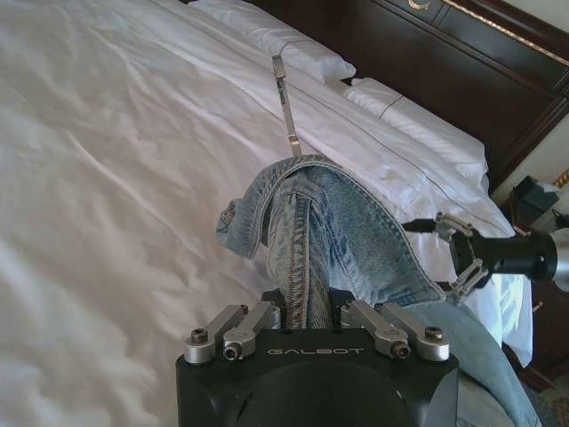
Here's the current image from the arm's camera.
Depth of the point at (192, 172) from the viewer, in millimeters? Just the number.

684

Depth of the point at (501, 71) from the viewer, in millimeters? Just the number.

1618

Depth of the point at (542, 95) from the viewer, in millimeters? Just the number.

1576

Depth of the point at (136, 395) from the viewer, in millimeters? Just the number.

367

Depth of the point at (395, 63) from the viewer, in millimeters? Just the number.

1830

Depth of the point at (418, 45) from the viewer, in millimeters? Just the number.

1747

